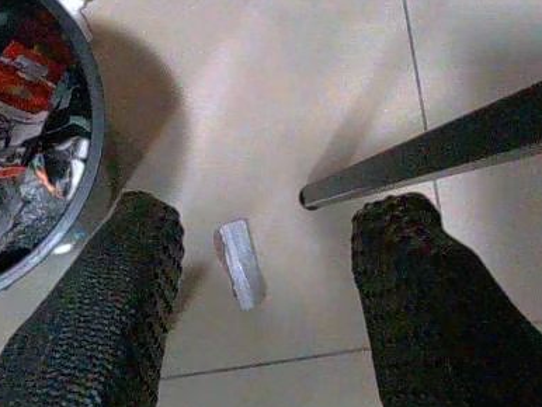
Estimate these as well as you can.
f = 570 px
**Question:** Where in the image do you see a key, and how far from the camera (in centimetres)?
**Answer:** Not visible

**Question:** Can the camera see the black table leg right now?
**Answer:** Yes

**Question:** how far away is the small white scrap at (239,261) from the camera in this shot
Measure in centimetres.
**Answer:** 59.1 cm

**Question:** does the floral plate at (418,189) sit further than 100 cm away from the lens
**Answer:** Not in view

